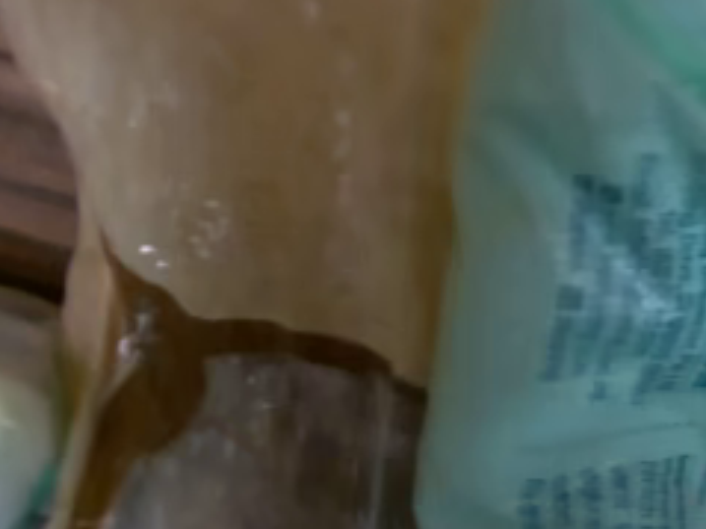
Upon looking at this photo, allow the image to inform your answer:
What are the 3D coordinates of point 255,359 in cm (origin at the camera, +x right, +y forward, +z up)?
(-0.9, 9.2, -0.9)

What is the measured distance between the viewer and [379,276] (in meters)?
0.085

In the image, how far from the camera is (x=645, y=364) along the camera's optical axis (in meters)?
0.071

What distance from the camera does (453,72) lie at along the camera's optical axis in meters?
0.078

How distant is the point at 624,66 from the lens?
67 mm

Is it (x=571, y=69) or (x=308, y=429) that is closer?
(x=571, y=69)

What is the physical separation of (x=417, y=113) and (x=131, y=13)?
26 mm

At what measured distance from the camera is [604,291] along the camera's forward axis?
2.73 inches

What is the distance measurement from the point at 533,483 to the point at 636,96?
0.030 meters

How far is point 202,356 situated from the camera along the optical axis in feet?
0.305

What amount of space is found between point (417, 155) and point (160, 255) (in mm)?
25

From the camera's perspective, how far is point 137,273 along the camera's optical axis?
9.1 centimetres

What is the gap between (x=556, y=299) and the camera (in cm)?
7.0

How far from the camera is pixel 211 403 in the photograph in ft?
0.308

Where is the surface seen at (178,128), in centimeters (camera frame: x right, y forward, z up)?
(-1.4, 8.8, 1.1)

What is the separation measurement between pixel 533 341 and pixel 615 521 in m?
0.017

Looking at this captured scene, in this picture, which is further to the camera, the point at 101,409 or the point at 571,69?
the point at 101,409

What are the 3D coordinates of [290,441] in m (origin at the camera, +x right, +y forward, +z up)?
(-0.005, 0.091, -0.017)
